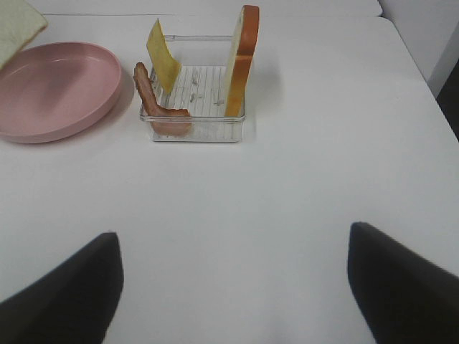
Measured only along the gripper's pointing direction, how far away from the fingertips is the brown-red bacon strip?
356 mm.
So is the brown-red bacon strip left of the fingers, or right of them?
Left.
